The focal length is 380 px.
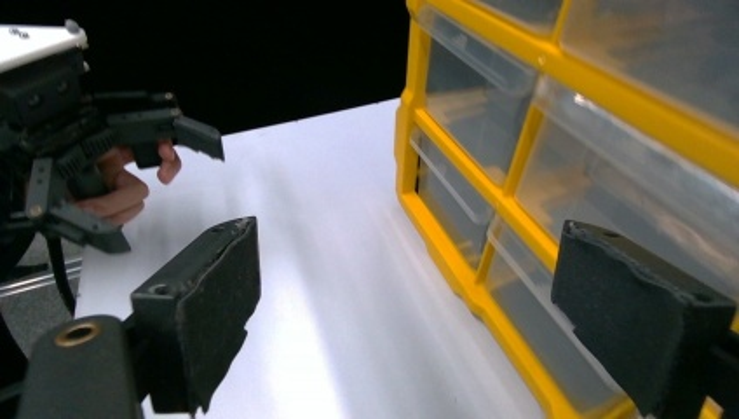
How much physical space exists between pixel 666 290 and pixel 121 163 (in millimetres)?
341

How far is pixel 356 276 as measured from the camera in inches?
13.61

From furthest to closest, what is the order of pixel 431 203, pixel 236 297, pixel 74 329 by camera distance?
pixel 431 203
pixel 236 297
pixel 74 329

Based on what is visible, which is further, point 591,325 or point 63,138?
point 63,138

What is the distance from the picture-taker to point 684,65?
13.0 cm

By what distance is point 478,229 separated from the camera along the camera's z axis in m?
0.288

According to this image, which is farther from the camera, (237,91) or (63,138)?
(237,91)

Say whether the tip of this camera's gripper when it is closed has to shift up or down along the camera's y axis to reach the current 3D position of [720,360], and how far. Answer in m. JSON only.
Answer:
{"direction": "down", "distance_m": 0.018}

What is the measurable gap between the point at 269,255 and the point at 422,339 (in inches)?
6.39

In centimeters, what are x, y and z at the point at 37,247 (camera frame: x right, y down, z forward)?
(-100.3, 11.4, 113.7)

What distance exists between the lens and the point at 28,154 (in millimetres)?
230

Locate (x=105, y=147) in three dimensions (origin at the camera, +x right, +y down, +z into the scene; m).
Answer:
(-0.183, -0.043, 0.261)

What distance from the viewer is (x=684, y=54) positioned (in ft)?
0.424

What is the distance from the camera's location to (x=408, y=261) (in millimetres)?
358

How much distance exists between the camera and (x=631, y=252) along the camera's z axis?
0.078 metres

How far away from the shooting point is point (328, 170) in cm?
45.4

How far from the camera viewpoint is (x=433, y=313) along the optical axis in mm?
318

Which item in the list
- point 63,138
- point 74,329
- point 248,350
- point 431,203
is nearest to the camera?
point 74,329

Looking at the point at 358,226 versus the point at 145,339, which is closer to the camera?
the point at 145,339

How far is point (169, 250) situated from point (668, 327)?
385mm

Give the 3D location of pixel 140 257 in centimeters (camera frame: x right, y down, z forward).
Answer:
(-21.6, 4.6, 35.7)

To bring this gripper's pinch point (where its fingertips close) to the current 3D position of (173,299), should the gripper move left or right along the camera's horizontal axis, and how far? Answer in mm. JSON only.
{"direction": "left", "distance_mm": 40}

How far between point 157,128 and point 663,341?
11.78 inches

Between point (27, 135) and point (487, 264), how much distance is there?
0.319m

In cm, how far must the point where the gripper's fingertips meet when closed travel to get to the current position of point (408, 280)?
23.9

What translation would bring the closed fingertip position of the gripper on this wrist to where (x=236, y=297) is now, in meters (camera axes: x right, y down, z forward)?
(-0.037, 0.012, -0.032)

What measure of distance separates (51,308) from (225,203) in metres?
0.951
